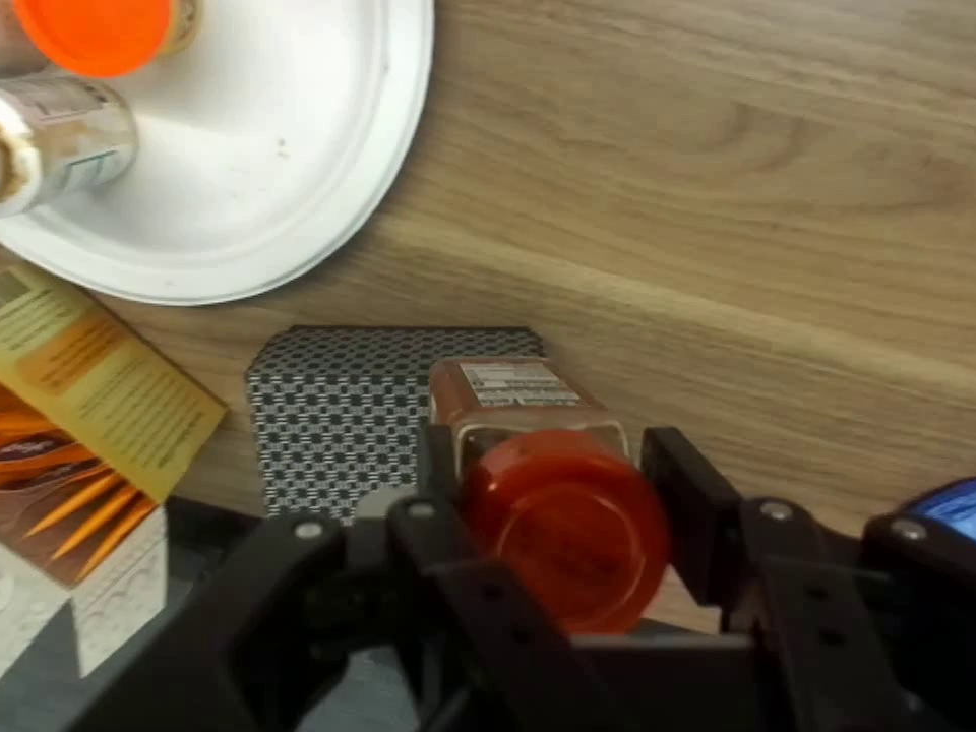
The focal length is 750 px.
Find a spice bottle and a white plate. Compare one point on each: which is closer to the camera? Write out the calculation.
Spice bottle: pixel (12, 143), depth ≈ 23.9 cm
White plate: pixel (279, 113), depth ≈ 30.0 cm
Depths: 23.9 < 30.0
Answer: spice bottle
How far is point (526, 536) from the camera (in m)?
0.143
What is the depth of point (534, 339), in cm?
31.6
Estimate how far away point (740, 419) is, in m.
0.339
